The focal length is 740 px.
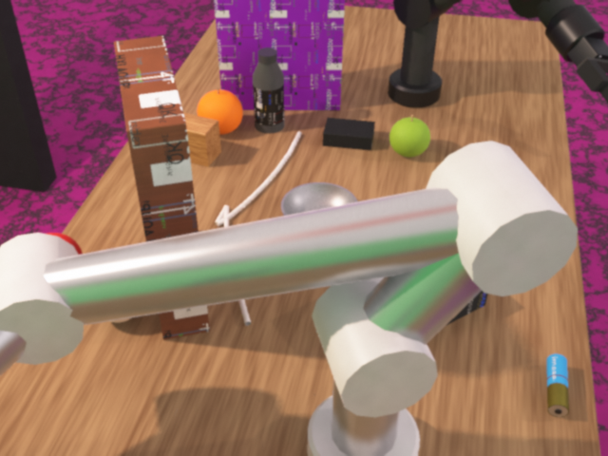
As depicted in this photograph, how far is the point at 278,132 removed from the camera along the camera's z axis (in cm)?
120.1

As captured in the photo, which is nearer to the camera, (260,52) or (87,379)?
(87,379)

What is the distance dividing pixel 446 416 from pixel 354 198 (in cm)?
34.9

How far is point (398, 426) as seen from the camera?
730mm

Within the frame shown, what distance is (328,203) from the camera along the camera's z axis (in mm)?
1046

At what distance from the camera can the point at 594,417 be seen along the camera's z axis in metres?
0.782

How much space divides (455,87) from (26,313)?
910 mm

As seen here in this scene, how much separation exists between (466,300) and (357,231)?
10.4 cm

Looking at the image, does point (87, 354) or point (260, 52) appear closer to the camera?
point (87, 354)

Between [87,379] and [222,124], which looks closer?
[87,379]

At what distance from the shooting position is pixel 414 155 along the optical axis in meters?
1.129

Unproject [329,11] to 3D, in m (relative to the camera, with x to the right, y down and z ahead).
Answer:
(0.039, -0.334, 1.140)

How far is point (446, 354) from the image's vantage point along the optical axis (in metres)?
0.845

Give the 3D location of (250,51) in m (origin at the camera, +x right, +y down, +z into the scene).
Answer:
(-0.087, -0.284, 1.184)

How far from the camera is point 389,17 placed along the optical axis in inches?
60.52

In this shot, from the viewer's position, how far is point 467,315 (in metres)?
0.892

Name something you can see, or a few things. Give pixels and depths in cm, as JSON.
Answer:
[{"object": "battery", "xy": [557, 386], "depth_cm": 78.7}, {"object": "bottle", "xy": [268, 92], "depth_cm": 114.9}, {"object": "box", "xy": [349, 134], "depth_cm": 115.2}]

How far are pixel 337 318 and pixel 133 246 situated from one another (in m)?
0.190
